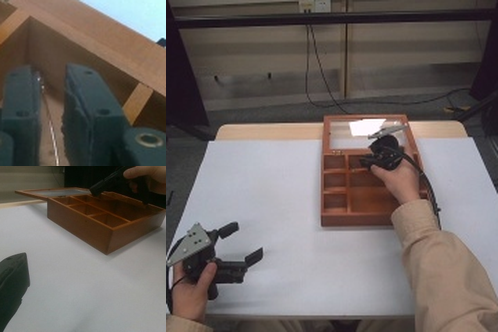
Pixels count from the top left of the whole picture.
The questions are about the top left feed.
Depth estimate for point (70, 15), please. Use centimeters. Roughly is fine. 15 centimeters
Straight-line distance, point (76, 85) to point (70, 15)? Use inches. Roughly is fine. 3 inches
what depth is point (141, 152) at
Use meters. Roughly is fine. 0.07 meters
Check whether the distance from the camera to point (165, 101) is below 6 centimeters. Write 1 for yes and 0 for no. 0
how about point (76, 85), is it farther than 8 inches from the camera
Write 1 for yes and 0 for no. 0
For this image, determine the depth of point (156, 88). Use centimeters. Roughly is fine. 14 centimeters
